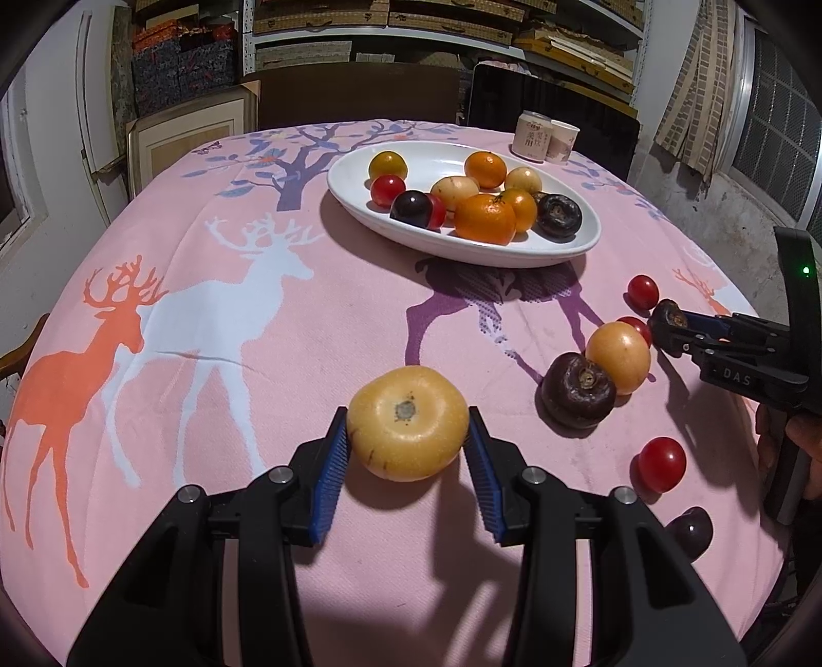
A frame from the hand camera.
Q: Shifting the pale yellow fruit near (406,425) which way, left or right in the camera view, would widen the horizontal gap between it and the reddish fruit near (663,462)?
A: left
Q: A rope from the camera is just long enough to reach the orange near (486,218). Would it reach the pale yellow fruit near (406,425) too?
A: yes
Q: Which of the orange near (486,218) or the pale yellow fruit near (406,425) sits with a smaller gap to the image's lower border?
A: the pale yellow fruit
